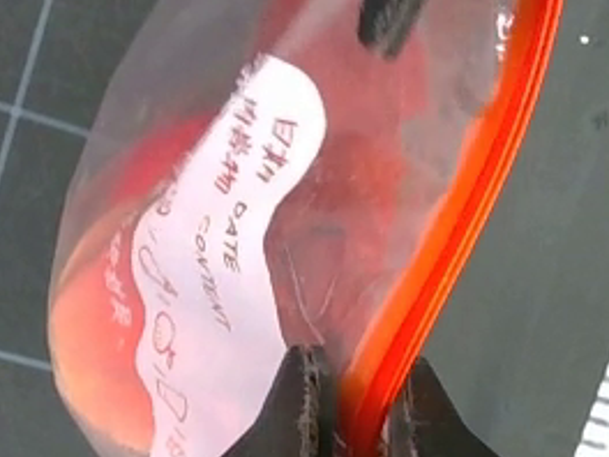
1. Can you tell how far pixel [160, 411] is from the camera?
~19.8 cm
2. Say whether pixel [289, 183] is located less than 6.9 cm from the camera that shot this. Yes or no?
No
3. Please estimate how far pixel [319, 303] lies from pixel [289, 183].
~2.1 cm
